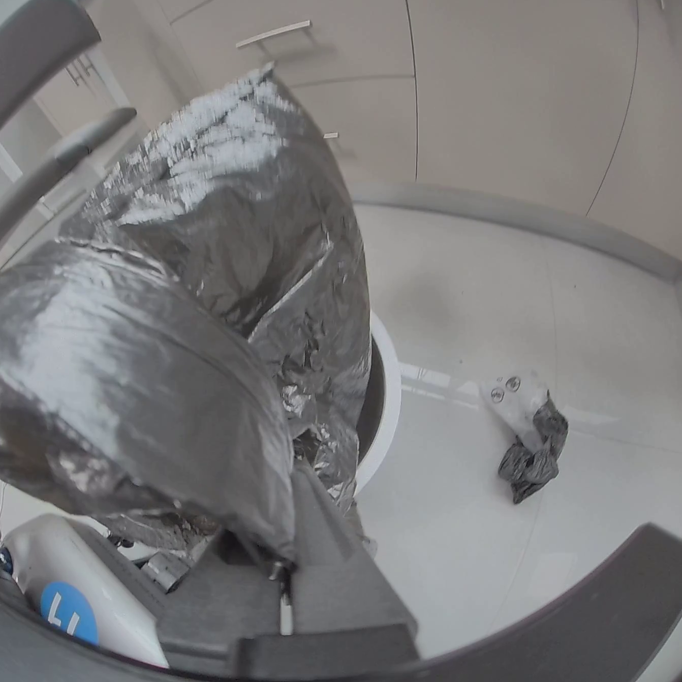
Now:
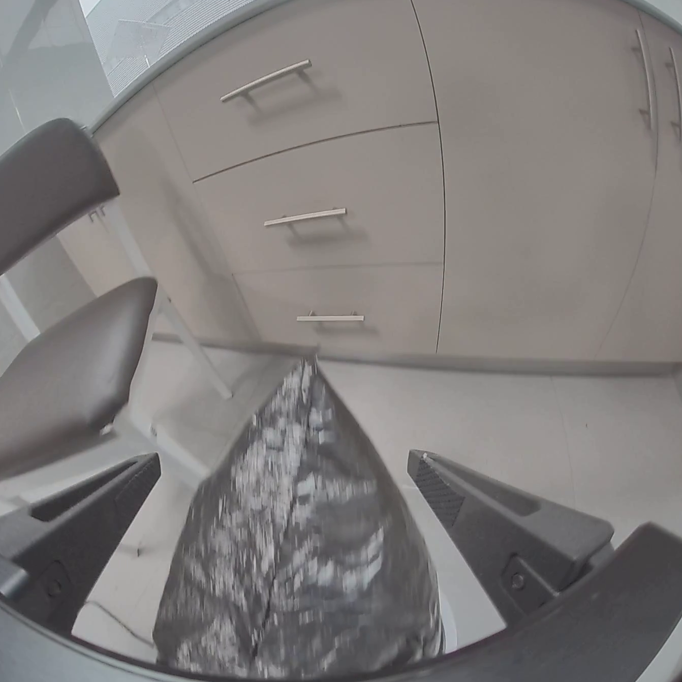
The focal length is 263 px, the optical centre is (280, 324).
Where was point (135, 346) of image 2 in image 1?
[108, 132]
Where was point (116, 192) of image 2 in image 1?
[98, 38]
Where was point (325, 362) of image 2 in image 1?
hidden
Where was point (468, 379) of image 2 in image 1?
[452, 222]
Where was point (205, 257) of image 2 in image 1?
[186, 95]
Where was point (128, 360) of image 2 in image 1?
[99, 136]
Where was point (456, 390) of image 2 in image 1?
[438, 230]
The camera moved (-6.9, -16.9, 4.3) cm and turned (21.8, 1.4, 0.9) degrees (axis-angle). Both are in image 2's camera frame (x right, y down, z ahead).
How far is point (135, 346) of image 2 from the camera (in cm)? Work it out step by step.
In image 1: (108, 132)
Lens distortion: too large to triangulate
Depth by eye: about 30.1 cm
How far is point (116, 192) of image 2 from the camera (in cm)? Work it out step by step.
In image 1: (98, 38)
Lens distortion: too large to triangulate
Depth by eye: about 41.5 cm
